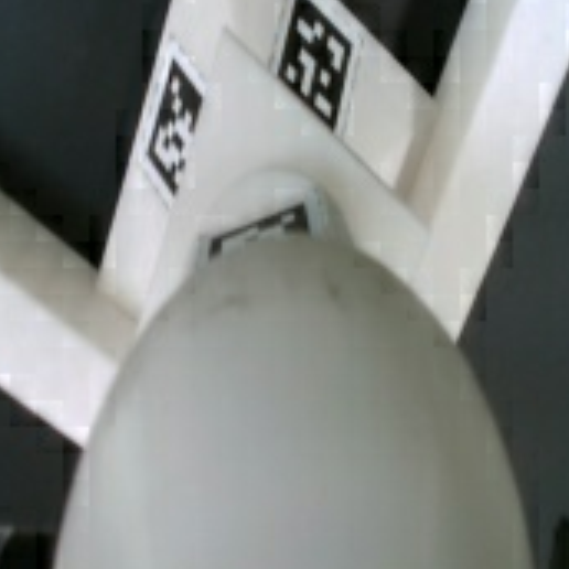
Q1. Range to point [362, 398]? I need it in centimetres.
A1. Roughly 5.1 centimetres.

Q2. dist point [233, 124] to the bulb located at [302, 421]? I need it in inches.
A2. My estimate is 2.8 inches.

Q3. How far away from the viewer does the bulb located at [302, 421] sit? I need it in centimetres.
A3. About 4.9 centimetres.

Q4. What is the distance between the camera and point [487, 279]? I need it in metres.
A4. About 0.199 metres from the camera.

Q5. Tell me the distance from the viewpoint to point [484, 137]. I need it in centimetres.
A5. I'd estimate 15.4 centimetres.

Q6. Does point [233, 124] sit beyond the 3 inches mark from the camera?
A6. Yes.

